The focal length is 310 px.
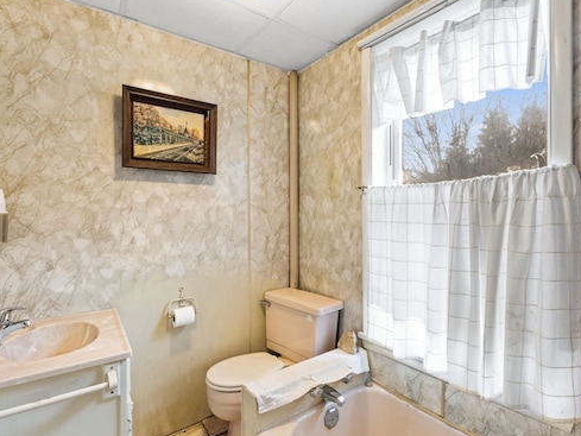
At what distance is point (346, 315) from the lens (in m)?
1.94

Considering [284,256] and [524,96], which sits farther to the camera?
[284,256]

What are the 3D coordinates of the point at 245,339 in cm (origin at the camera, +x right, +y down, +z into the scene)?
(-30, 85, 224)

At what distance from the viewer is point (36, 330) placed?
1554mm

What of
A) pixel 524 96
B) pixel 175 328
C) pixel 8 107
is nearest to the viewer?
pixel 524 96

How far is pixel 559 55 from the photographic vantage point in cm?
100

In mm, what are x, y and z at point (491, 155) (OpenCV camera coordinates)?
(883, -276, 1301)

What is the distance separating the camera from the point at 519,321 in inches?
41.5

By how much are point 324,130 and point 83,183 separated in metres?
1.43

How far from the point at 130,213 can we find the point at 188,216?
31 centimetres

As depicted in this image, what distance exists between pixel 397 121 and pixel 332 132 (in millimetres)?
465

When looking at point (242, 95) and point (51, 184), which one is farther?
point (242, 95)

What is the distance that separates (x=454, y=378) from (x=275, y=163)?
172 cm

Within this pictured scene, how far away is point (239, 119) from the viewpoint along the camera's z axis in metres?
2.20

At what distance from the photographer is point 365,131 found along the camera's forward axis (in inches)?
69.6

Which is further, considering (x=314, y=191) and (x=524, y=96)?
(x=314, y=191)

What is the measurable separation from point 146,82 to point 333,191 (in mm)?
1273

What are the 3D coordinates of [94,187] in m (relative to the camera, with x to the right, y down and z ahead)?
(-1.03, -0.16, 1.79)

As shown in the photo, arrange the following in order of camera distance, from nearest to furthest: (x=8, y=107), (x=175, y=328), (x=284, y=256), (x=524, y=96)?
(x=524, y=96), (x=8, y=107), (x=175, y=328), (x=284, y=256)

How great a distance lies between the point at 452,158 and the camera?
4.77ft

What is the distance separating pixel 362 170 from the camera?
178cm

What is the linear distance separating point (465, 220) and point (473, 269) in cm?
20

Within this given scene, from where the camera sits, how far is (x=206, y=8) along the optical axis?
174 centimetres
